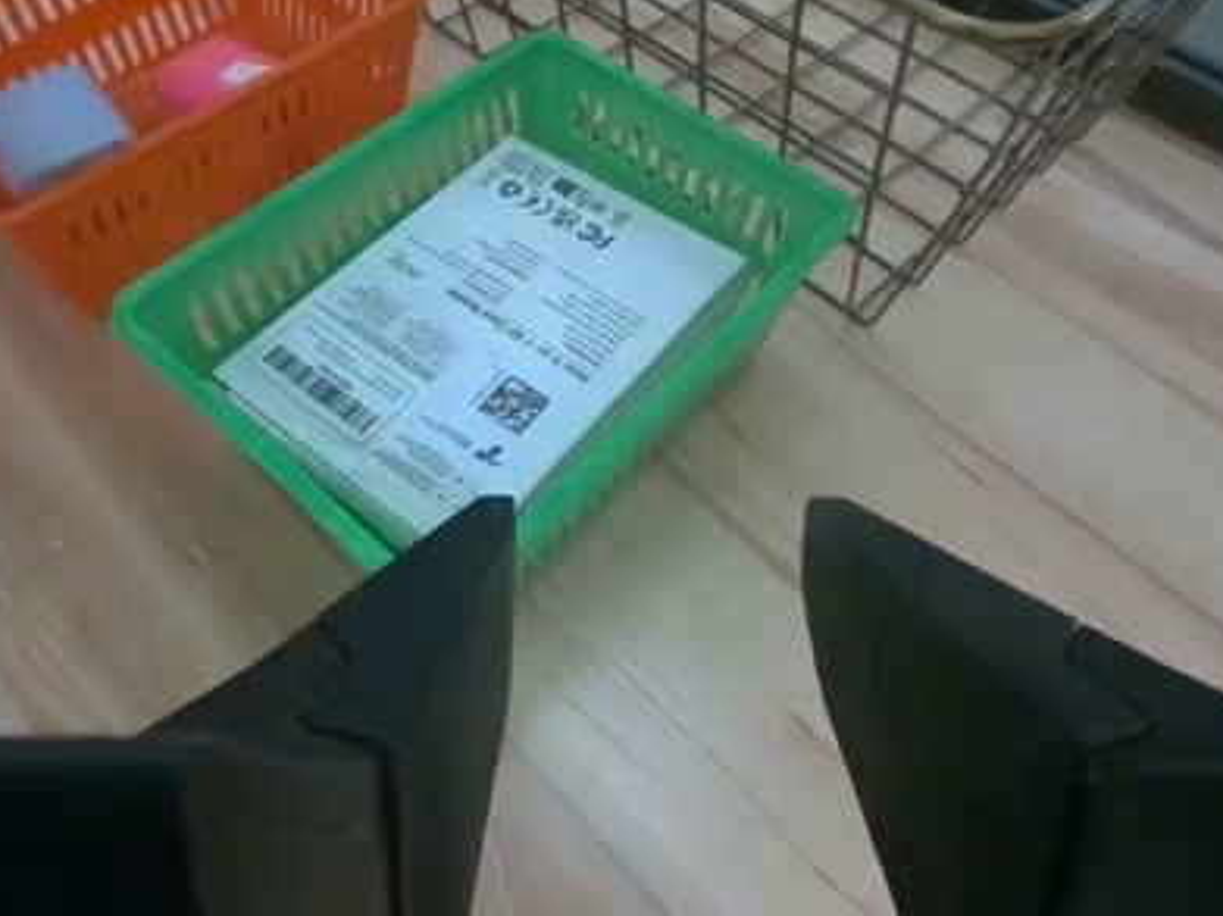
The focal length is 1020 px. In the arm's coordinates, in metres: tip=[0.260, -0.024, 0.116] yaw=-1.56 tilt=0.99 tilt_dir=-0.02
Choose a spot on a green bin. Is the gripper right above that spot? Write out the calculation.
Green bin: at (505, 323)
Where the gripper would land: (594, 827)
Error right in the image ≈ -0.023 m
Error up in the image ≈ 0.112 m
Image right, in the arm's axes = (cos(yaw), sin(yaw)) = (cos(-1.56), sin(-1.56)) = (0.011, -1.000)
Image up, in the arm's axes = (-sin(yaw), cos(yaw)) = (1.000, 0.011)
Move = error right × image right + error up × image up = -0.023 × (0.011, -1.000) + 0.112 × (1.000, 0.011) = (0.112, 0.024) m
New position = tip + move = (0.260, -0.024) + (0.112, 0.024) = (0.372, 0.000) m
Length of the move = √(0.112² + 0.024²) = 0.115 m
Lined up (within 0.02 m)? 0.115 ≥ 0.02, so no
